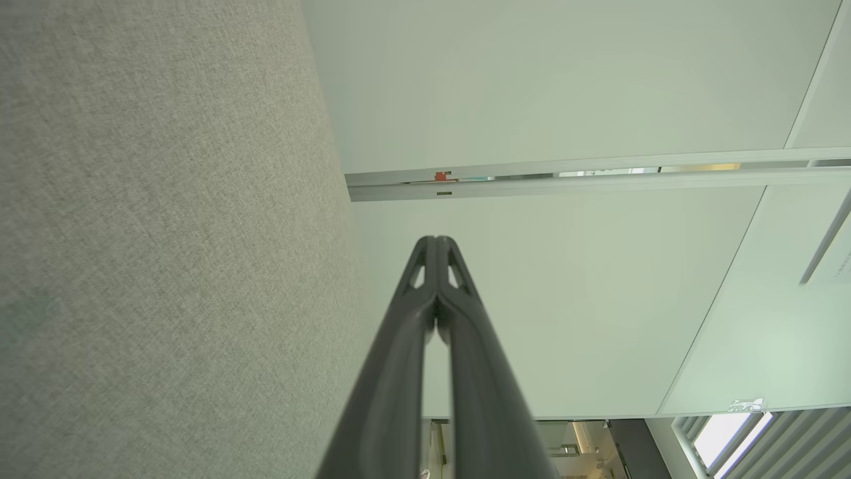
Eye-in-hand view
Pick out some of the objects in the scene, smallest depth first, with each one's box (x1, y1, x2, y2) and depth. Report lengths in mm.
1. white cabinet: [304, 0, 840, 173]; 652 mm
2. white cabinet: [352, 187, 763, 418]; 900 mm

